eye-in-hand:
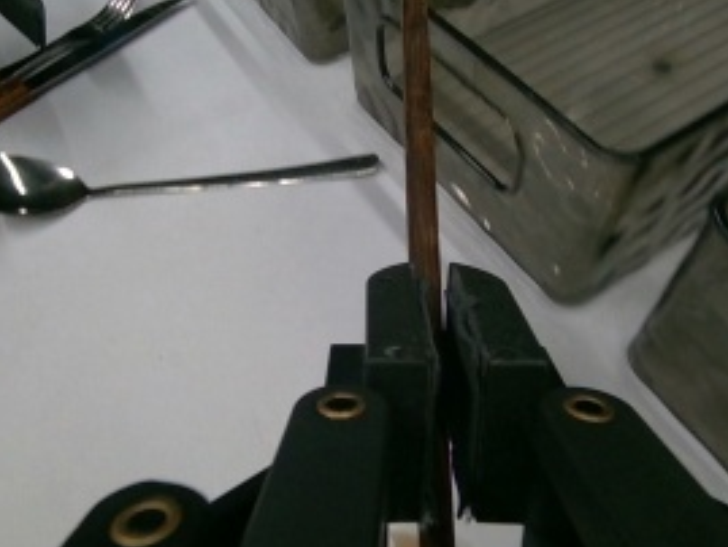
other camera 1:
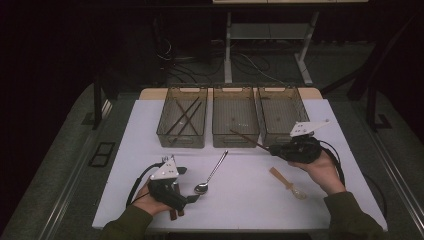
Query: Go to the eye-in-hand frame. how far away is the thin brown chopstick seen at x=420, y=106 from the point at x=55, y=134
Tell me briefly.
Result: approx 260 mm
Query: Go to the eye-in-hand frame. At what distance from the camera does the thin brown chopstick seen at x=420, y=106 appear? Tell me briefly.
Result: Roughly 99 mm from the viewpoint.
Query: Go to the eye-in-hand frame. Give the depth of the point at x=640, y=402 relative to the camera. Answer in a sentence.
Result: Its depth is about 188 mm.
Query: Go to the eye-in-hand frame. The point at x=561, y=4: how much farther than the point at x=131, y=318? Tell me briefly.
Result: Around 85 mm deeper.
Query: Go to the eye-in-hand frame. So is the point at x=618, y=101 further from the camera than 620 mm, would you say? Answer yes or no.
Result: No
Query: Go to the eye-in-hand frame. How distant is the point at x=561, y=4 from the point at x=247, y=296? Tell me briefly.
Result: Around 232 mm.
